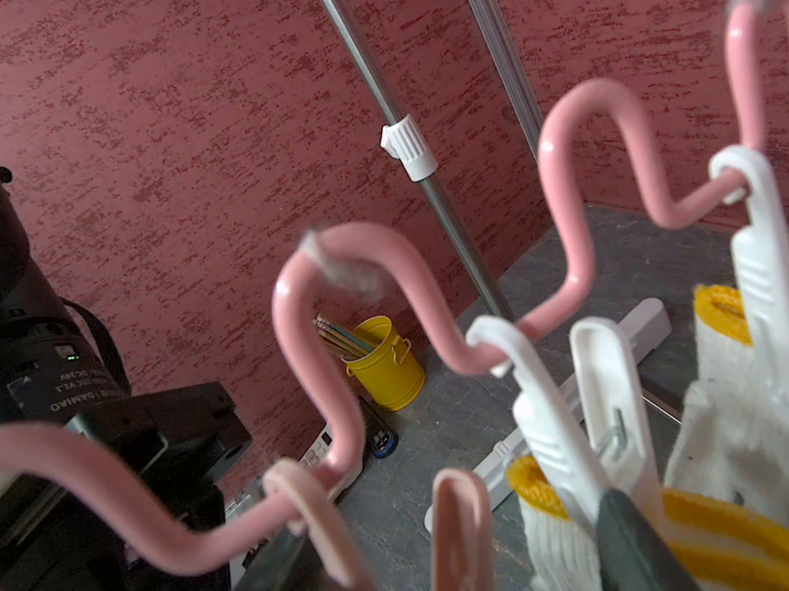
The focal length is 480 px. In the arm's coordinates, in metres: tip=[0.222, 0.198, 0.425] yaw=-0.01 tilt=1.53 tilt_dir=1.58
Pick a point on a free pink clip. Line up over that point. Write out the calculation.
Free pink clip: at (455, 569)
Going straight down, the gripper lands at: (465, 522)
Gap right in the image ≈ -0.005 m
Gap up in the image ≈ -0.003 m
Image right, in the arm's axes = (cos(yaw), sin(yaw)) = (cos(-0.01), sin(-0.01)) = (1.000, -0.010)
Image up, in the arm's axes = (-sin(yaw), cos(yaw)) = (0.010, 1.000)
Move = gap right · image right + gap up · image up = -0.005 · (1.000, -0.010) + (-0.003) · (0.010, 1.000) = (-0.005, -0.003) m
Target = tip + move = (0.222, 0.198) + (-0.005, -0.003) = (0.217, 0.195) m
Length of the move = √((-0.005)² + (-0.003)²) = 0.006 m
Lined up before moving (within 0.02 m)? 0.006 < 0.02, so yes
